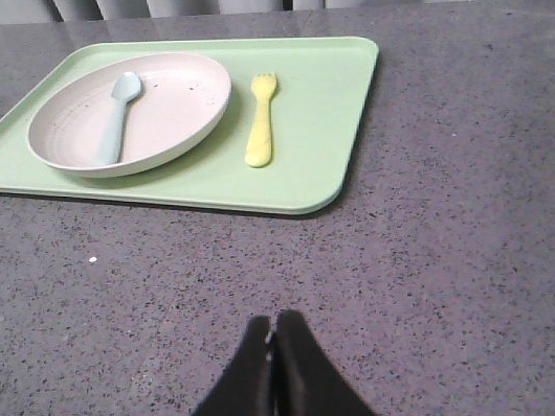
- Depth reading at pixel (273, 87)?
- 50.7 centimetres
- From the camera's point of view, which is nearer: pixel (425, 259) or pixel (70, 111)?
- pixel (425, 259)
- I need to know which of pixel (322, 270) and pixel (130, 199) is farther from the camera.
- pixel (130, 199)
- How far from the camera would you say pixel (139, 96) is?
- 53.6 centimetres
